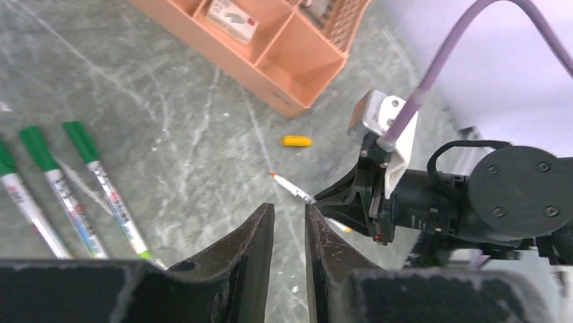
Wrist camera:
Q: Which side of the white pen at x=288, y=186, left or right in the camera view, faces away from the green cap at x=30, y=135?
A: Right
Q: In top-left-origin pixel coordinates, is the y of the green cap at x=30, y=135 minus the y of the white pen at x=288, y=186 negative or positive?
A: Negative
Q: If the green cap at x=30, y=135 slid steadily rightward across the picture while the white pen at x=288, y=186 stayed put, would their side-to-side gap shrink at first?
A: Yes
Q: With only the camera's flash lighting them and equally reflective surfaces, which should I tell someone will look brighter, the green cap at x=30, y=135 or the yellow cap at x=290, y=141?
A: The green cap
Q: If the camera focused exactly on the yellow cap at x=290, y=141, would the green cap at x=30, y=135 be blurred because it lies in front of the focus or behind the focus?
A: In front of the focus
